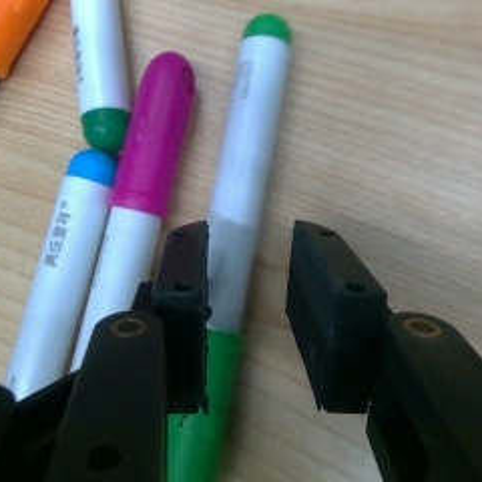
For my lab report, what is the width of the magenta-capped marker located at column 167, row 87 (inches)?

approx. 0.6 in

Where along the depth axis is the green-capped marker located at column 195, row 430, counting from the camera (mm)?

approx. 110 mm

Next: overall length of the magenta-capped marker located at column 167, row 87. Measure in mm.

approx. 45 mm

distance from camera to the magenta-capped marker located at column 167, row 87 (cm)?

approx. 12.0 cm

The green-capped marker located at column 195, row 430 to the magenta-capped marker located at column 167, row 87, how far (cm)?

approx. 9.1 cm

